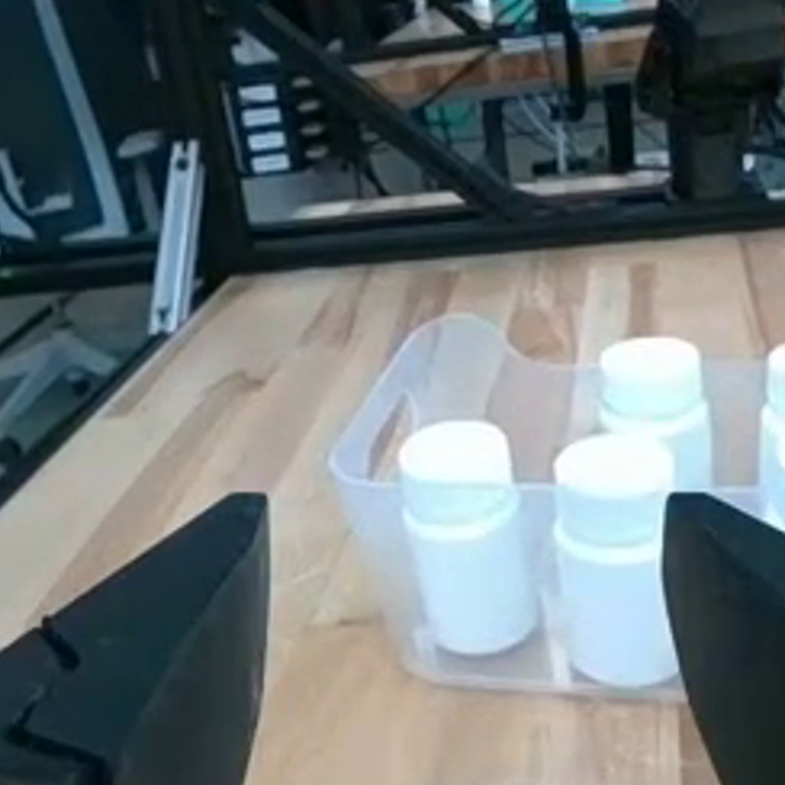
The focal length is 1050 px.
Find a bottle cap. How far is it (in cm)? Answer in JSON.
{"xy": [648, 365], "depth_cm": 30.8}
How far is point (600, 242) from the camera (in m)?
0.738
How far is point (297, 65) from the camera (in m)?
0.750
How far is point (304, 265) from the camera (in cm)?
79.5
